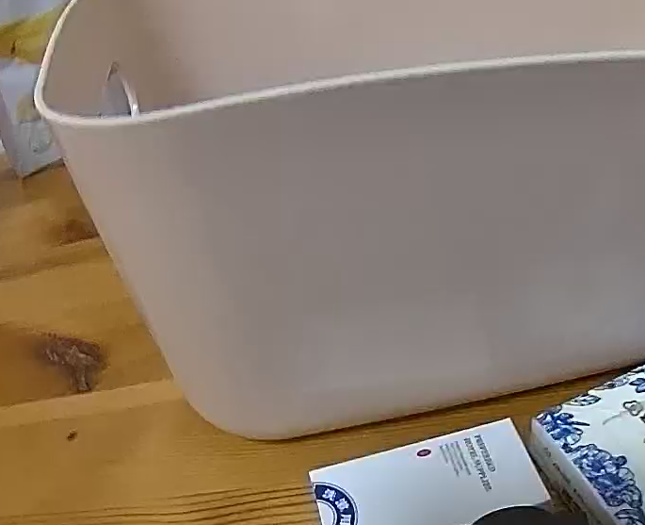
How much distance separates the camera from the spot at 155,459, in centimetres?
21.5
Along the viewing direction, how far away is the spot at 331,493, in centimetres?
17.9
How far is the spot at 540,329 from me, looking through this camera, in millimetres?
183
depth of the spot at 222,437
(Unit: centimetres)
21.8
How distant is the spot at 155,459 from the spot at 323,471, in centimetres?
6.3
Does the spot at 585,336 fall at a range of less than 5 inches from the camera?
nope
